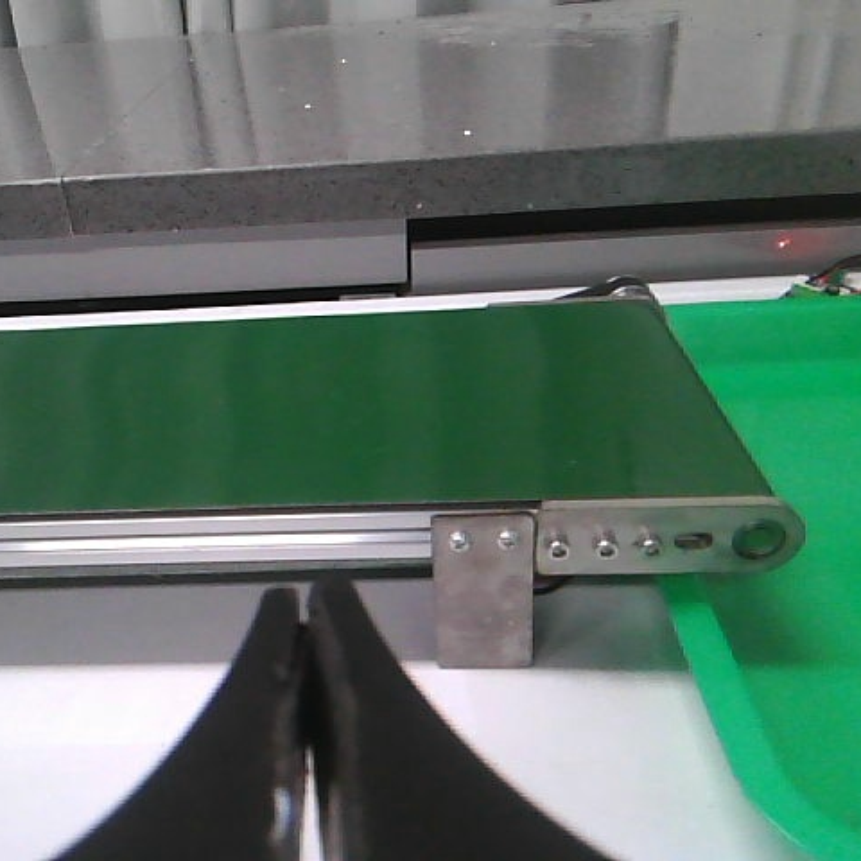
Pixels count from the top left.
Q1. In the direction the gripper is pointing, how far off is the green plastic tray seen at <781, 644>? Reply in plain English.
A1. Along the gripper's pointing direction, the green plastic tray seen at <781, 644> lies ahead of the fingertips by 15.6 cm.

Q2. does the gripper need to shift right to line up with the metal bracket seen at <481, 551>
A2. Yep

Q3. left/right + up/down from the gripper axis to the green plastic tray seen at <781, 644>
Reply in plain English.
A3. Aligning the claw with the green plastic tray seen at <781, 644> in gripper coordinates takes 16.3 cm right and 11.1 cm down.

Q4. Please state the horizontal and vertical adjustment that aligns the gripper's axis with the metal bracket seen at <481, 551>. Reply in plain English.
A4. The sideways and vertical offset from the gripper's axis to the metal bracket seen at <481, 551> is 5.7 cm right and 7.4 cm down.

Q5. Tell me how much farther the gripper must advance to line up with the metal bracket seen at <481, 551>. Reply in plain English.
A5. Projected onto the approach axis, the distance from the fingertips to the metal bracket seen at <481, 551> comes to 15.5 cm.

